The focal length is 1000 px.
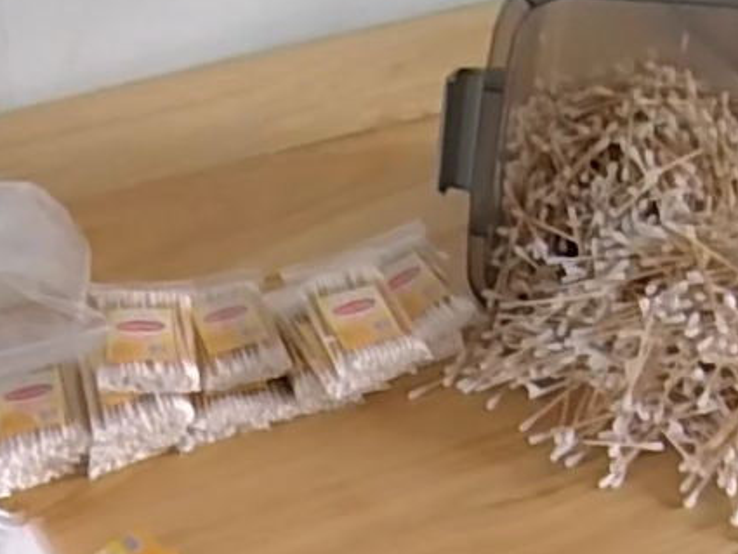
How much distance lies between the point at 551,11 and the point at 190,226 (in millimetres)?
320

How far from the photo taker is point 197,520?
0.59 metres

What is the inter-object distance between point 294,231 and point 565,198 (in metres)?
0.21

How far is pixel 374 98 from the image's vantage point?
876mm

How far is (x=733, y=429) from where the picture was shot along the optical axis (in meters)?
0.61

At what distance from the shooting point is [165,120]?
87.2 centimetres

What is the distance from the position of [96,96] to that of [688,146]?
51.1 centimetres

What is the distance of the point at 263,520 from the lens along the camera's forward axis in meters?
0.59

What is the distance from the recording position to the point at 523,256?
67.7 cm

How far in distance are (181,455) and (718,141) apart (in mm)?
416

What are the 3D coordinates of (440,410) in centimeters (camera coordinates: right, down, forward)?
(4.6, 8.8, 64.5)

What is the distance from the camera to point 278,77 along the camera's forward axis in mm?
906

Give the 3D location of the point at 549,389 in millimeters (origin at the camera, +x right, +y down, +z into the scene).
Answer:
(117, 74, 643)

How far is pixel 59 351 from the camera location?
1.997 ft

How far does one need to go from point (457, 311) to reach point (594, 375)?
96 mm

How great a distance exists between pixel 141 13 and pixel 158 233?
0.22 meters

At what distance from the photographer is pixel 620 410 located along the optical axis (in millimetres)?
614

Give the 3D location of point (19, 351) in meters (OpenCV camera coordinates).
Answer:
(-0.213, 0.046, 0.604)
